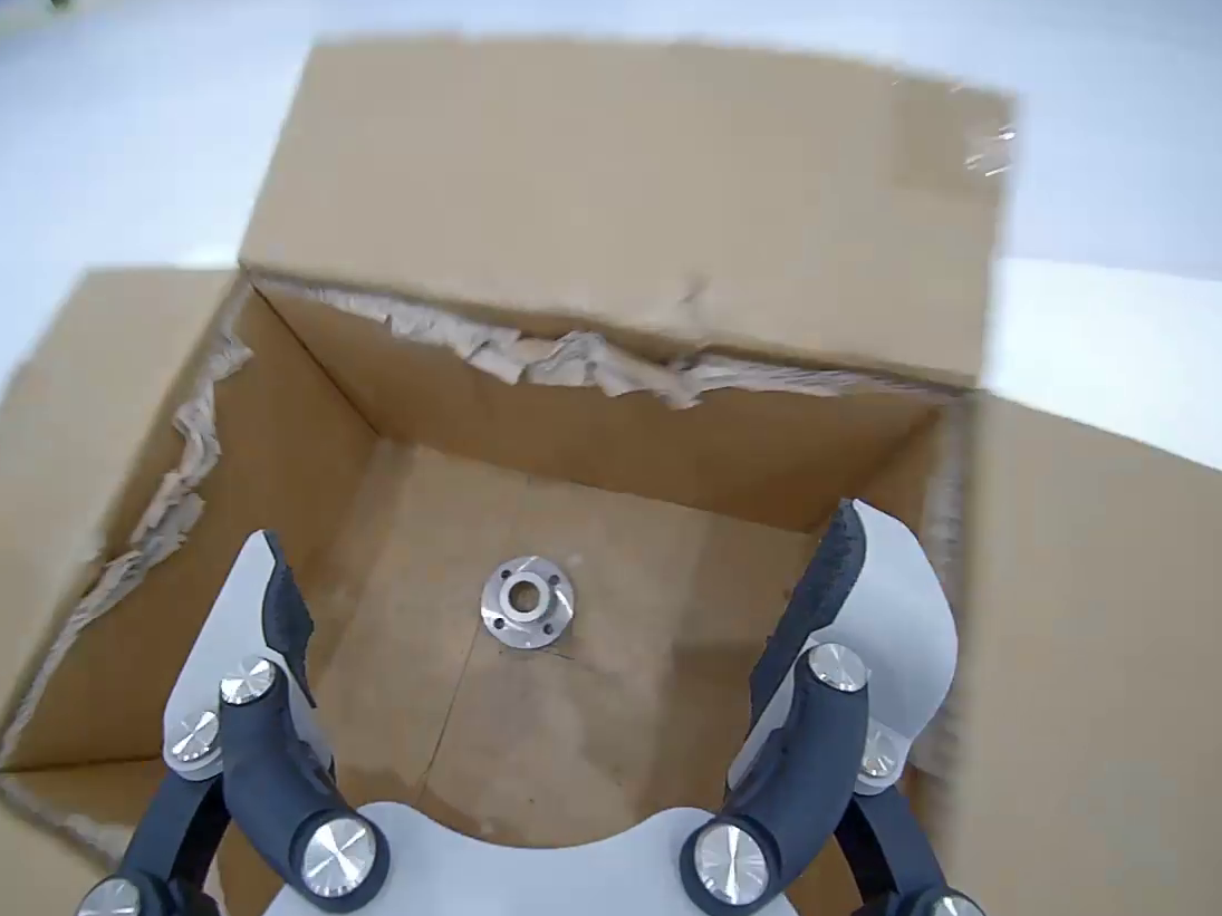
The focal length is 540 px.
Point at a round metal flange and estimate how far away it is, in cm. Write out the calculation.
Position in the image: (526, 599)
Endpoints: (480, 603), (575, 603)
Apparent size = 575 - 480 = 95 px
Physical size ≈ 5.6 cm
Distance from the camera = focal length × physical size / apparent size = 540 × 5.6 / 95 = 31.8 cm
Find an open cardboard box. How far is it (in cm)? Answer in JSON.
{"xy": [654, 259], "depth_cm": 20.4}
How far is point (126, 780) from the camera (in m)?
0.22
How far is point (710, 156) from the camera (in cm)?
20.5
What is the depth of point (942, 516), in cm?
16.8
